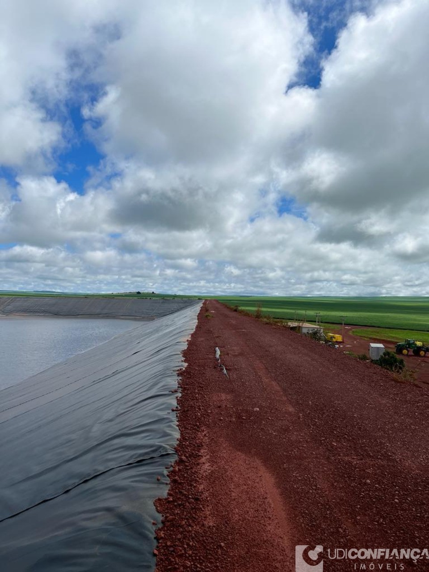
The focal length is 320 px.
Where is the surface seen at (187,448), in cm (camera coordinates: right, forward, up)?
(-44, 516, -263)

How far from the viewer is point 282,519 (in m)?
3.69

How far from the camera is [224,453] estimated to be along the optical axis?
5.21 m

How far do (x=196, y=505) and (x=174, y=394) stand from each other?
13.1ft

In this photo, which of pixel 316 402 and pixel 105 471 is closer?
pixel 105 471

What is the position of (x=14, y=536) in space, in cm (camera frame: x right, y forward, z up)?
(-274, 438, -342)

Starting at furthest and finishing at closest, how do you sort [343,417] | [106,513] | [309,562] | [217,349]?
1. [217,349]
2. [343,417]
3. [106,513]
4. [309,562]

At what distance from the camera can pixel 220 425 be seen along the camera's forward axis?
20.6ft

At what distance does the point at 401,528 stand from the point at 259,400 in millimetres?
4371

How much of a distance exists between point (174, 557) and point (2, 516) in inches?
153

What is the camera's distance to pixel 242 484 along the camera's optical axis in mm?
4383

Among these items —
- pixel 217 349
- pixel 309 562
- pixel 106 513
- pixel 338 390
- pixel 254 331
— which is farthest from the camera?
pixel 254 331

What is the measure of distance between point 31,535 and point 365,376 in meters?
9.97

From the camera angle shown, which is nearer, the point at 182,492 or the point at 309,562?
the point at 309,562

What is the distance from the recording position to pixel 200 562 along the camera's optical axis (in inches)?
120

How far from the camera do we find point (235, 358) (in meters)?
12.7

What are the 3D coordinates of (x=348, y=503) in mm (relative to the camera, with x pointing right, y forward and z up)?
(1664, 3961, -2693)

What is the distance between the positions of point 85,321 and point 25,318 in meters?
21.8

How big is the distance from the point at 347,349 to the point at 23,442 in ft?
99.8

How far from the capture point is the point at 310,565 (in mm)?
3057

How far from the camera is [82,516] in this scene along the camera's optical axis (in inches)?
155

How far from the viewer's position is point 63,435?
25.6 feet
